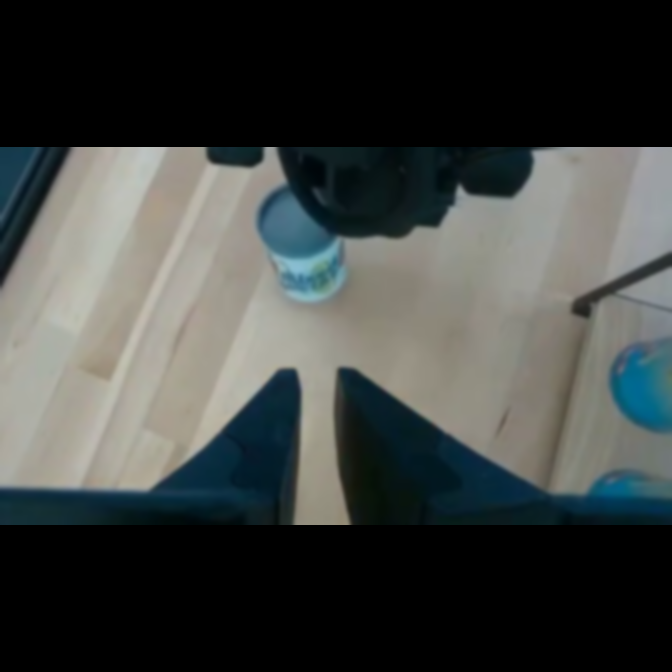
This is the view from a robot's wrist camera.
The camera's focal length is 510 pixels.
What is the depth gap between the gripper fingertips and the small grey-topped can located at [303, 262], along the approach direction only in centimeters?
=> 26.3 cm.
